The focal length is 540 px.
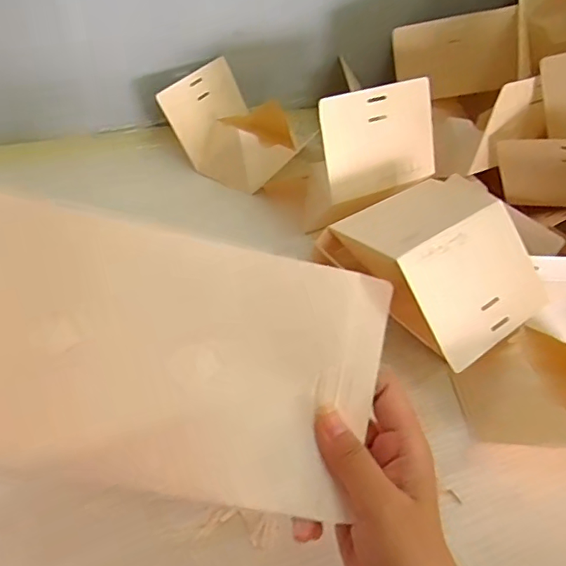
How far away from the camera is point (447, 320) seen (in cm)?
39.5

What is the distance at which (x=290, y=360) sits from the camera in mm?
286

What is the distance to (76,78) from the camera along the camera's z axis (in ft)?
2.093

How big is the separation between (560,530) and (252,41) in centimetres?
66.9

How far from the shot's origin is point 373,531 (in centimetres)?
25.2

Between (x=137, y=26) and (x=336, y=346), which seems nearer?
(x=336, y=346)

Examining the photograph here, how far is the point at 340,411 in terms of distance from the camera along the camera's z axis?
28.6cm

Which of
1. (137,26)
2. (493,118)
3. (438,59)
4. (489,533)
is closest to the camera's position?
(489,533)

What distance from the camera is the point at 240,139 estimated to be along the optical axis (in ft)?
1.920

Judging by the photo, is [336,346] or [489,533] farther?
[489,533]

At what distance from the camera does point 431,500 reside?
10.57 inches

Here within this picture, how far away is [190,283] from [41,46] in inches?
19.16

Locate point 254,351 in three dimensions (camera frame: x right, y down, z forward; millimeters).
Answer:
(-15, 36, 284)

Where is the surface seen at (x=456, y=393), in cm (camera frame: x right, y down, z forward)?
(13.7, 8.8, 43.2)

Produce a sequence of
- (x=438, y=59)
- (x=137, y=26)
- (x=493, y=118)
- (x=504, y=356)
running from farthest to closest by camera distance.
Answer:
(x=137, y=26) → (x=438, y=59) → (x=493, y=118) → (x=504, y=356)

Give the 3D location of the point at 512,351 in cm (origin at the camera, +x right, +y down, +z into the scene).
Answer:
(17.1, 5.1, 40.7)

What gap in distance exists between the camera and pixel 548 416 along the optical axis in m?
0.392

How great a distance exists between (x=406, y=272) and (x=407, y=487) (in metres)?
0.164

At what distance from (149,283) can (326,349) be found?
99 mm

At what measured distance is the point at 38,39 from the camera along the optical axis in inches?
23.87

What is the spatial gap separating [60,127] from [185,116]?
0.177m

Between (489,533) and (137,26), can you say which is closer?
(489,533)

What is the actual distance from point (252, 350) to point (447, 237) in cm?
20.5
